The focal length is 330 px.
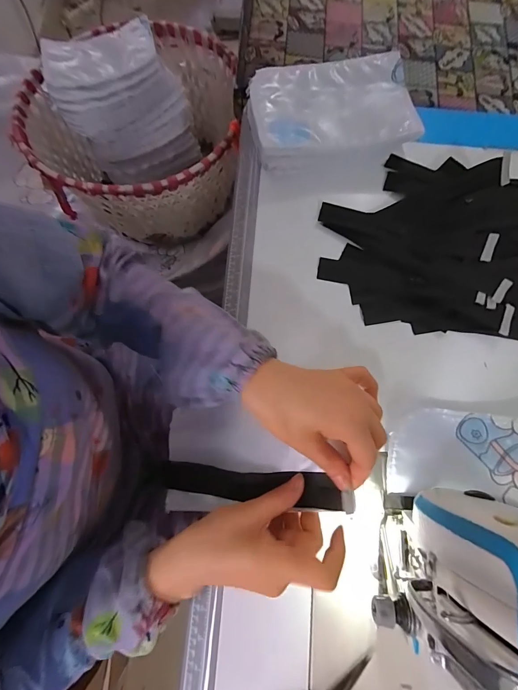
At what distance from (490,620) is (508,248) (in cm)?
39.4

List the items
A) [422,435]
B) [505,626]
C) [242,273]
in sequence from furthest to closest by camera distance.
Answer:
[242,273]
[422,435]
[505,626]

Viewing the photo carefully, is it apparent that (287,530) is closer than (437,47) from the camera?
Yes

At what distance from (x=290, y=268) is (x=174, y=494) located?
0.998 ft

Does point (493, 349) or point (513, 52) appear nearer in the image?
point (493, 349)

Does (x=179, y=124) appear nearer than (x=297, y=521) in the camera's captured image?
No

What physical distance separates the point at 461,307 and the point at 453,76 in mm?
384

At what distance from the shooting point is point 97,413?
366mm

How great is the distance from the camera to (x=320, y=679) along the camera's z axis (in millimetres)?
319

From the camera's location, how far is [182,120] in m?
0.671

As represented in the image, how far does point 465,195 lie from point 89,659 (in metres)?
0.643

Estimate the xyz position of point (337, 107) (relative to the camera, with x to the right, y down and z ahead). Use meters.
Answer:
(0.104, -0.315, 0.439)

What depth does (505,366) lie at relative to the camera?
1.298ft

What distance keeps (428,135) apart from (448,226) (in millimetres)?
158

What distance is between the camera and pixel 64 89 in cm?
58.0

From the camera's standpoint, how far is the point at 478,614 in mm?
171

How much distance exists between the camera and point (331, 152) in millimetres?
430

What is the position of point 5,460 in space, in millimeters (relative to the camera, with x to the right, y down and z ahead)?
(-181, 83, 231)

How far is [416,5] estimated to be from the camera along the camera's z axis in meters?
0.542

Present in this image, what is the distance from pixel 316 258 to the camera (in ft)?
1.400

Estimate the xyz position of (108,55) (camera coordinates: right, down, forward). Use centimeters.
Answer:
(-27.7, -52.9, 60.2)

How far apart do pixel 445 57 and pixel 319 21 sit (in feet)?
0.674

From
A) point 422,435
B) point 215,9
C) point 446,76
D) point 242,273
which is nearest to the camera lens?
point 422,435
